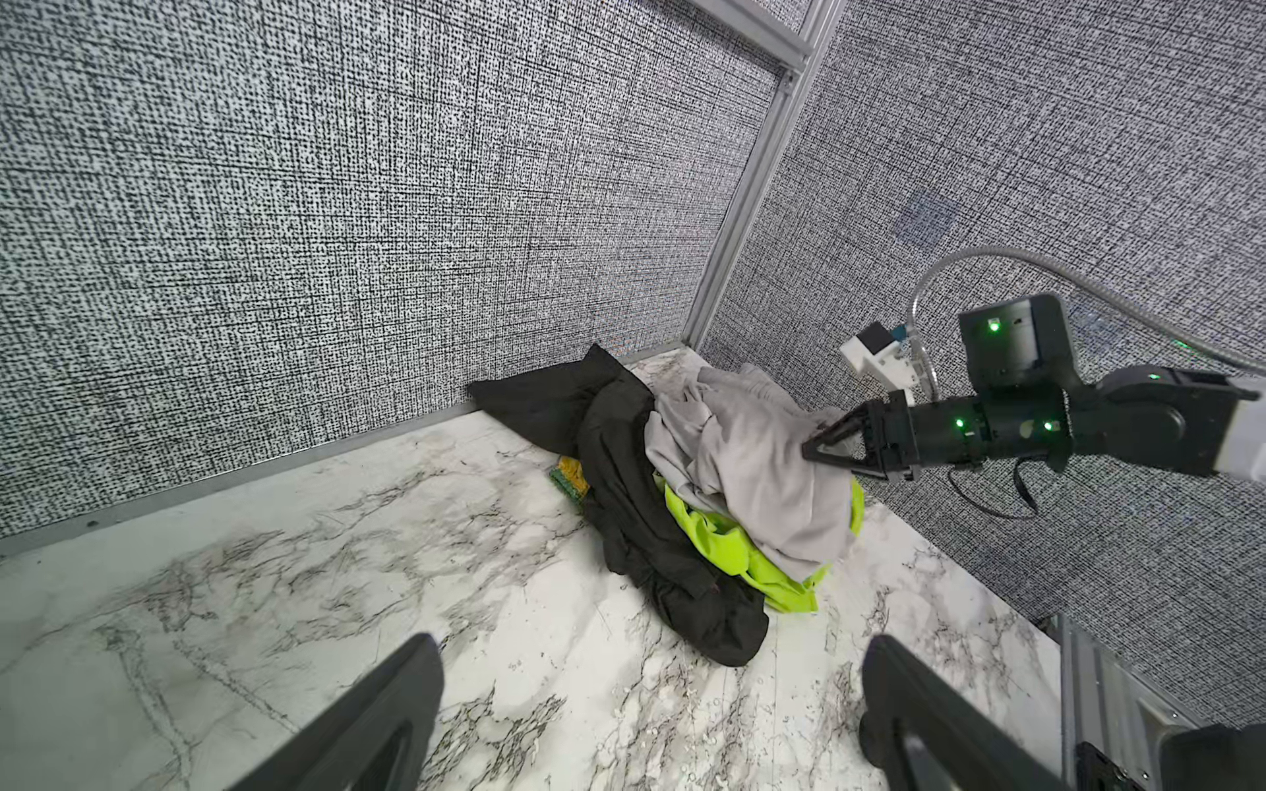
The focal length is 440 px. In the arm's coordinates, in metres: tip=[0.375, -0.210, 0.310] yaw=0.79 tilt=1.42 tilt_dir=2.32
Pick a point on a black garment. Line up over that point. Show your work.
Black garment: pixel (595, 430)
Going straight down, the gripper lands: below the picture
Gap right in the picture ≈ 0.014 m
Gap up in the picture ≈ 0.346 m
Picture right, in the arm's axes = (cos(yaw), sin(yaw)) = (cos(0.79), sin(0.79)) = (0.704, 0.710)
Picture up, in the arm's axes = (-sin(yaw), cos(yaw)) = (-0.710, 0.704)
Move = gap right * picture right + gap up * picture up = 0.014 * (0.704, 0.710) + 0.346 * (-0.710, 0.704) = (-0.236, 0.254) m
New position = tip + move = (0.375, -0.210) + (-0.236, 0.254) = (0.139, 0.044) m
Length of the move = sqrt((-0.236)^2 + 0.254^2) = 0.347 m
Lined up to begin with (within 0.02 m)? 0.347 >= 0.02, so no
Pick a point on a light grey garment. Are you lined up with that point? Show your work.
Light grey garment: pixel (727, 435)
Going straight down, the gripper lands: below the picture
Gap right in the picture ≈ 0.141 m
Gap up in the picture ≈ 0.309 m
Picture right, in the arm's axes = (cos(yaw), sin(yaw)) = (cos(0.79), sin(0.79)) = (0.704, 0.710)
Picture up, in the arm's axes = (-sin(yaw), cos(yaw)) = (-0.710, 0.704)
Move = gap right * picture right + gap up * picture up = 0.141 * (0.704, 0.710) + 0.309 * (-0.710, 0.704) = (-0.120, 0.318) m
New position = tip + move = (0.375, -0.210) + (-0.120, 0.318) = (0.255, 0.108) m
Length of the move = sqrt((-0.120)^2 + 0.318^2) = 0.340 m
Lined up (within 0.02 m)? 0.340 >= 0.02, so no
